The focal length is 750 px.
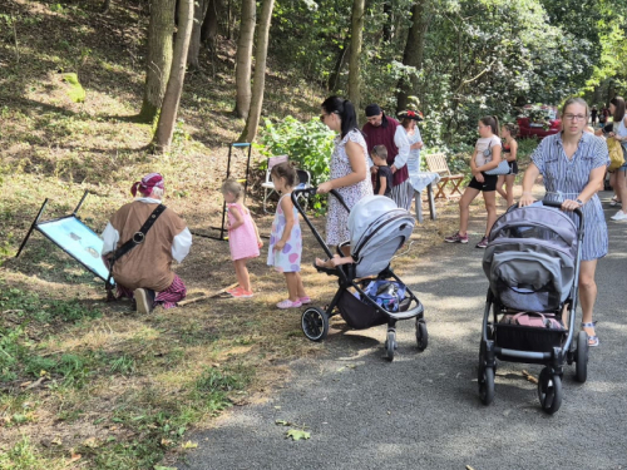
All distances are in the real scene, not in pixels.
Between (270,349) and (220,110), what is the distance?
1314 centimetres

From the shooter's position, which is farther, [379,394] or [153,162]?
[153,162]

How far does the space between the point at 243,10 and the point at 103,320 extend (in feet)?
29.1

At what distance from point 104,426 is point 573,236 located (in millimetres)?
3224

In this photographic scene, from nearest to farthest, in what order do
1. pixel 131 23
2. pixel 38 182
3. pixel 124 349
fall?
pixel 124 349 < pixel 38 182 < pixel 131 23

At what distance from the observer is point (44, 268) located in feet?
26.9

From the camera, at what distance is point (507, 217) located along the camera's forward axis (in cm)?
496

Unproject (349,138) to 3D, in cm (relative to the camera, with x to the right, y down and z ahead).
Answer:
(32, -87, 677)

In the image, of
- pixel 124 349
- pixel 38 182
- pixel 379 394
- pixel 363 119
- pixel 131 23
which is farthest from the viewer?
pixel 131 23

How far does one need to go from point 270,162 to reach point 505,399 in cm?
337

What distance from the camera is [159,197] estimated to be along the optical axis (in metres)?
7.32

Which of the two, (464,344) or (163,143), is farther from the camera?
(163,143)

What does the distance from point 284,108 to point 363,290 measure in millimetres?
15699

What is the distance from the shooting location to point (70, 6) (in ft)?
71.2

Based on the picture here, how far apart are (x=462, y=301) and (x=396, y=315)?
1.98 meters

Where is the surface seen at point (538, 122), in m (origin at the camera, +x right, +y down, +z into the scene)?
(6.66, -3.34, 21.95)

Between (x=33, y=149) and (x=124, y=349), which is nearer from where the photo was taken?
(x=124, y=349)

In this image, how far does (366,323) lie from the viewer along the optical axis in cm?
584

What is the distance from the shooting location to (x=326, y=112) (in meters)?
6.81

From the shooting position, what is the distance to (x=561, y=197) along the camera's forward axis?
5508 mm

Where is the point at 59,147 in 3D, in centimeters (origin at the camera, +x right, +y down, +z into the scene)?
(-421, -146, 1266)

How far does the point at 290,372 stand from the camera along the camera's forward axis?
5547 mm

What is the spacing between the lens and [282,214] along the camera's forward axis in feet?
22.8
